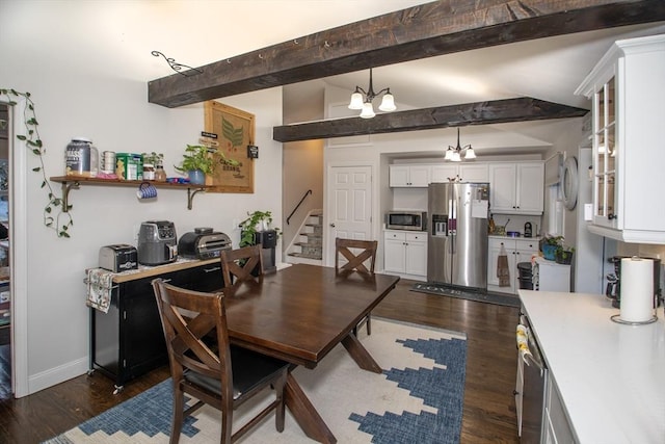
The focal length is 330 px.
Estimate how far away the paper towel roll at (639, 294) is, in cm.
161.1
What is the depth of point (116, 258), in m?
2.559
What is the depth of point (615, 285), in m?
1.849
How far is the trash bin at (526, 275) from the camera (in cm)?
392.6
